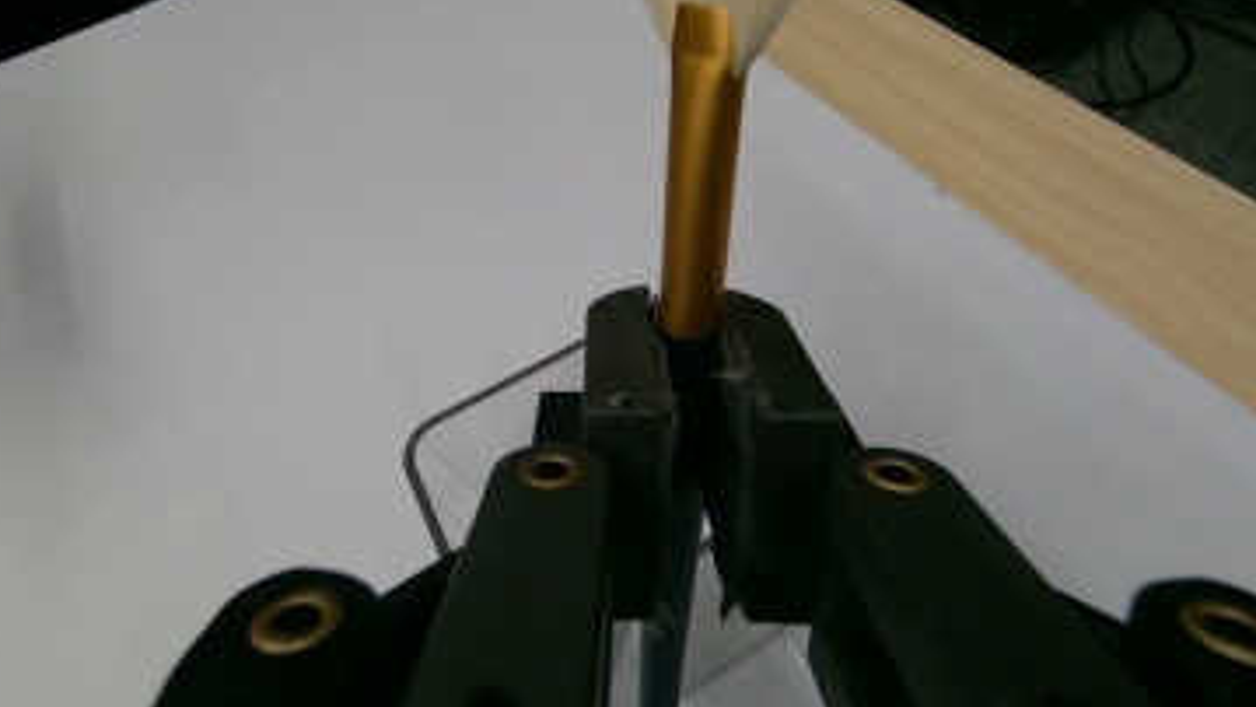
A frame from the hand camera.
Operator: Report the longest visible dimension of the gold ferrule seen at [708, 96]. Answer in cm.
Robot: 4 cm.
